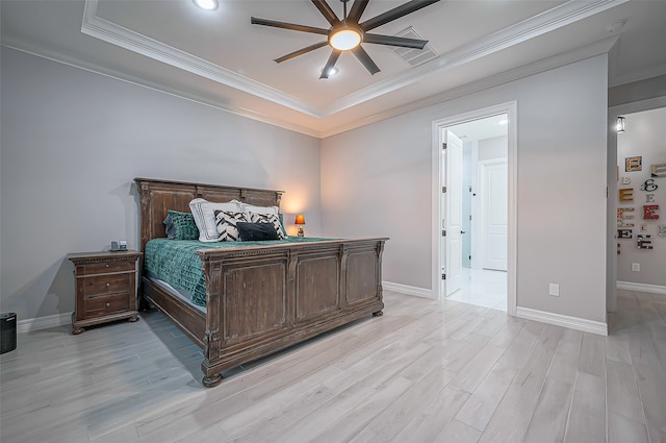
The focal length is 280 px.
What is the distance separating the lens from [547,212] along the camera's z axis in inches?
115

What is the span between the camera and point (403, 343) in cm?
241

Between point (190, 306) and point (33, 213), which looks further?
point (33, 213)

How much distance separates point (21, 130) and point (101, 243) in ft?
4.10

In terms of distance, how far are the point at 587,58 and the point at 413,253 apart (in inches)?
109

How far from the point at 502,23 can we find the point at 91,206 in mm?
4501

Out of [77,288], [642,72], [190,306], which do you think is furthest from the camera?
[642,72]

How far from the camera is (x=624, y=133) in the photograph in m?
4.54

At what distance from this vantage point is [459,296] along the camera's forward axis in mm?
3916

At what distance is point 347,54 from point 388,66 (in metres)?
0.56

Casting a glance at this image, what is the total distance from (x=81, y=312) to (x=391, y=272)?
3685 mm

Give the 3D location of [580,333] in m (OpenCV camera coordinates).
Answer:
(2.35, 1.06, 2.64)

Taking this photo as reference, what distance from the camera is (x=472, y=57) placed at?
2.90m

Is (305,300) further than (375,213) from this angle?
No

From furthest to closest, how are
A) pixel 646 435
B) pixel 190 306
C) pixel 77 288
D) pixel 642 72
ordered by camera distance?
pixel 642 72 > pixel 77 288 > pixel 190 306 > pixel 646 435

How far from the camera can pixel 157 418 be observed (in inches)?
58.4

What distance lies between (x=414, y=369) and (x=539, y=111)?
2.95 m

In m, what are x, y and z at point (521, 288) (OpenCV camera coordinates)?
(2.09, 0.74, 3.07)

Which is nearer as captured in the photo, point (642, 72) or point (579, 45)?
point (579, 45)

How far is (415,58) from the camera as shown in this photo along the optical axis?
10.2 ft

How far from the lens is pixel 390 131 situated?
4.32 m

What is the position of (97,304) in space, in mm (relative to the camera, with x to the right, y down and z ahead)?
(-2289, 809, 2695)

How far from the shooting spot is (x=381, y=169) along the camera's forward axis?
14.6ft
